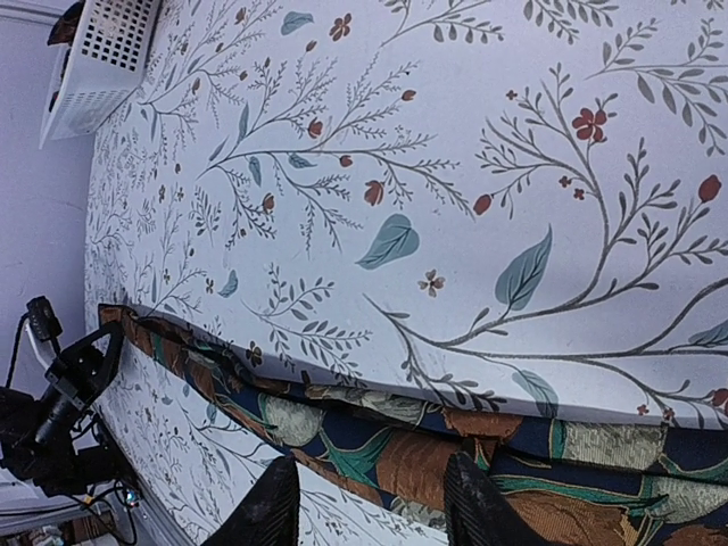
Prompt: What's the camera depth reading for pixel (255, 234)?
Response: approx. 229 millimetres

Prompt: what is distance of pixel (279, 493) to the camera
Response: approx. 74 millimetres

Prompt: For my depth test, please say which of pixel (448, 220) and pixel (87, 390) is the farther object.
Response: pixel (87, 390)

Prompt: Depth reading at pixel (382, 372)?
Response: approx. 172 millimetres

Prompt: Pixel (639, 502) is how far from the camera?
Response: approx. 92 millimetres

